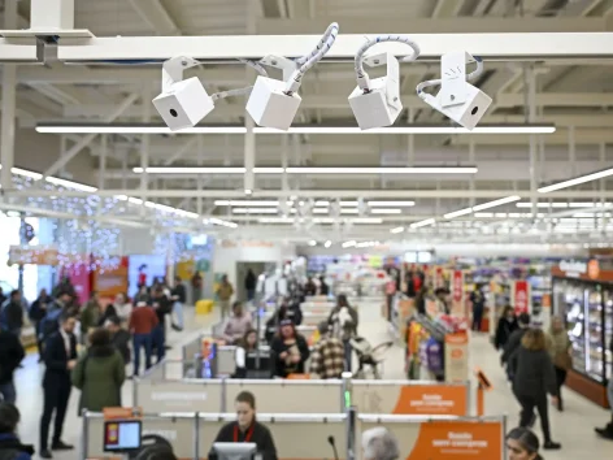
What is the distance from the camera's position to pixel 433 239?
2934cm

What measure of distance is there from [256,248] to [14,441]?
73.0 ft

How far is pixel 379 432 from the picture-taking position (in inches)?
154

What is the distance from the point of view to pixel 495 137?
1189 cm

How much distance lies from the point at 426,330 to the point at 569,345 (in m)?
2.20

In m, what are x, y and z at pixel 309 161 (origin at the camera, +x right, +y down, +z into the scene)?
(0.07, -1.44, 14.31)

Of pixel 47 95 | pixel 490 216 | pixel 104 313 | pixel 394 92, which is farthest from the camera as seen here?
pixel 490 216

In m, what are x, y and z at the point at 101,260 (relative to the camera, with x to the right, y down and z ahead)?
(-6.05, 0.90, 20.10)

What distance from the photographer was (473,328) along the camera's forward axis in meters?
19.5

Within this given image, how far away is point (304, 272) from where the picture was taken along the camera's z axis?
32943 mm

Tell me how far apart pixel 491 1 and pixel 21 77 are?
4874 millimetres

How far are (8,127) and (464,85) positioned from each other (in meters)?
5.23

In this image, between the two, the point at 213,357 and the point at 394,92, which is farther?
the point at 213,357

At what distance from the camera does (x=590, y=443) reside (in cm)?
785

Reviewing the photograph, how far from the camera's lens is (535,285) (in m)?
22.0

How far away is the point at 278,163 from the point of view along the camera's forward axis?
46.0 feet

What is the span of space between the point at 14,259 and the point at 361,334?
9.59m

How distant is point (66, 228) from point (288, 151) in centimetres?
907

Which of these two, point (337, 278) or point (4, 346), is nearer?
point (4, 346)

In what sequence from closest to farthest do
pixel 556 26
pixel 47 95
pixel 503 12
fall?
pixel 556 26, pixel 503 12, pixel 47 95

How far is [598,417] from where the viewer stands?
360 inches

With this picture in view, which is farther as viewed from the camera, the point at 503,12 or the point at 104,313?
the point at 104,313

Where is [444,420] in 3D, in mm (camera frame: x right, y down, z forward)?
(1043, 1434, 5074)
